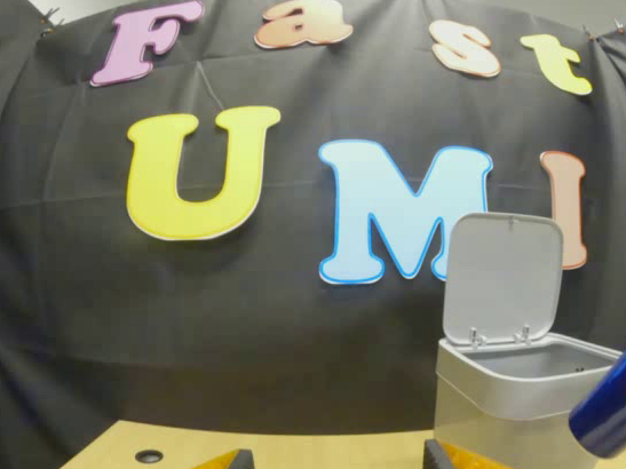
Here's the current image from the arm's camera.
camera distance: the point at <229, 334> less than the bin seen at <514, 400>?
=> No
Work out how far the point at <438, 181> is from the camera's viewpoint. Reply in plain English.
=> It's 77.3cm away.
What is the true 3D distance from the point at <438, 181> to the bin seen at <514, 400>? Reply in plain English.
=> Approximately 58.7cm.
